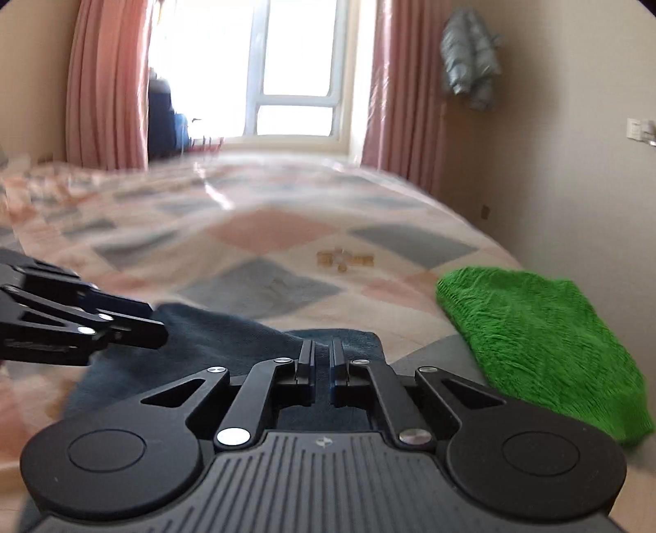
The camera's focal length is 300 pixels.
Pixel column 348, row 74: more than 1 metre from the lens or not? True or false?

True.

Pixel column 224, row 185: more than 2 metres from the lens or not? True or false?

False.

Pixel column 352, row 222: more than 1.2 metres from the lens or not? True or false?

False.

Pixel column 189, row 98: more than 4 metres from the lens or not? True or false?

False.

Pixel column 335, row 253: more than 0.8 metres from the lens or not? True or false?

False.

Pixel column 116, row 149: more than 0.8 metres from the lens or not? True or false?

True.

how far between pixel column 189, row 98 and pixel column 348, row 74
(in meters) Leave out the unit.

1.397

